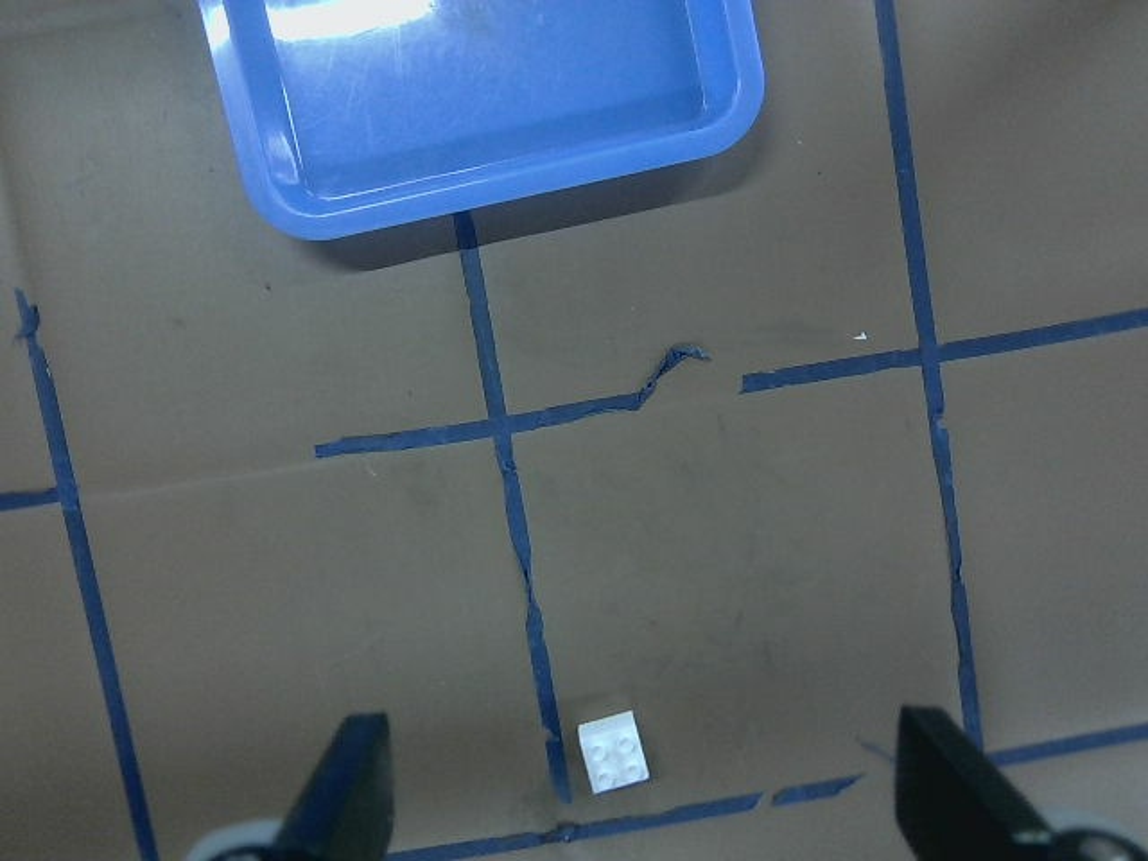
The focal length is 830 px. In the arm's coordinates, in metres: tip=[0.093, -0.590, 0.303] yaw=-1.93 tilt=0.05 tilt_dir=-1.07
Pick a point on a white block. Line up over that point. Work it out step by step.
White block: pixel (612, 745)
Spot straight below the gripper: (584, 505)
Gap right in the image ≈ 0.012 m
Gap up in the image ≈ -0.130 m
Image right, in the arm's axes = (cos(yaw), sin(yaw)) = (cos(-1.93), sin(-1.93)) = (-0.352, -0.936)
Image up, in the arm's axes = (-sin(yaw), cos(yaw)) = (0.936, -0.352)
Move = gap right × image right + gap up × image up = 0.012 × (-0.352, -0.936) + (-0.130) × (0.936, -0.352) = (-0.126, 0.035) m
Target = tip + move = (0.093, -0.590) + (-0.126, 0.035) = (-0.033, -0.555) m
Length of the move = √((-0.126)² + 0.035²) = 0.131 m
Lined up before moving (within 0.02 m)? 0.131 ≥ 0.02, so no
